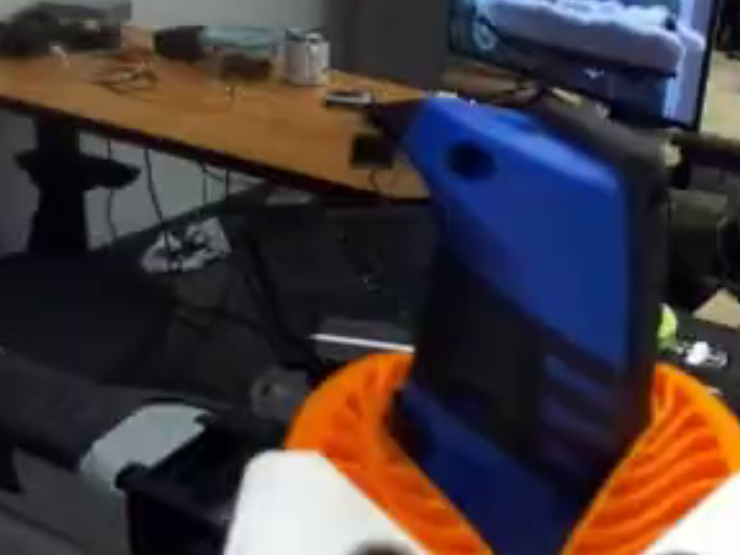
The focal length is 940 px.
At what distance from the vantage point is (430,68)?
3.20 m

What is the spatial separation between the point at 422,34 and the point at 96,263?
165.7 centimetres

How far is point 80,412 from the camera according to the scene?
0.42 meters

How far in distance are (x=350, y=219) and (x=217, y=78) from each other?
958 millimetres

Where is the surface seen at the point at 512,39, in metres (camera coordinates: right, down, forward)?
(0.248, -0.410, 1.614)

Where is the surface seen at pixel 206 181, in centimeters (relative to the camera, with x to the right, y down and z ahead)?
(-51.1, -30.8, 313.4)

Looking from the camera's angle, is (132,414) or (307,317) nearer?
(132,414)

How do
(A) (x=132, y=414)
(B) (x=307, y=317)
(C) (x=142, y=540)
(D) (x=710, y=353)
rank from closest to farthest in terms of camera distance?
(C) (x=142, y=540)
(A) (x=132, y=414)
(D) (x=710, y=353)
(B) (x=307, y=317)

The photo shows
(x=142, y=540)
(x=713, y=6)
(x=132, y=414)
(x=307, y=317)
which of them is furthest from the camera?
(x=713, y=6)

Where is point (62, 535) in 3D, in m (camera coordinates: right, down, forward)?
(-0.132, 0.113, 0.429)

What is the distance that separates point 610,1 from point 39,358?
3.491 ft

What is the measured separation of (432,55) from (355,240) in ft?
7.33

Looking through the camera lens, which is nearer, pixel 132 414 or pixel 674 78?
pixel 132 414

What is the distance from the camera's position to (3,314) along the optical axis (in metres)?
1.72

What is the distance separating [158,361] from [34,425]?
6.553 ft

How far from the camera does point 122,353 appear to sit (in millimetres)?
1624

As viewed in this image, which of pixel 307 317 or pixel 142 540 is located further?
pixel 307 317

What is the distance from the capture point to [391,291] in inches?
38.06

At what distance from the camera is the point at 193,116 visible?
1.75 meters

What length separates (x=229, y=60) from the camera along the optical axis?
2013 mm

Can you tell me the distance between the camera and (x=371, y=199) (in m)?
1.48

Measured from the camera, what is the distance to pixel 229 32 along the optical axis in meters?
2.12

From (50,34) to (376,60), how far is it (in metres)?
1.45
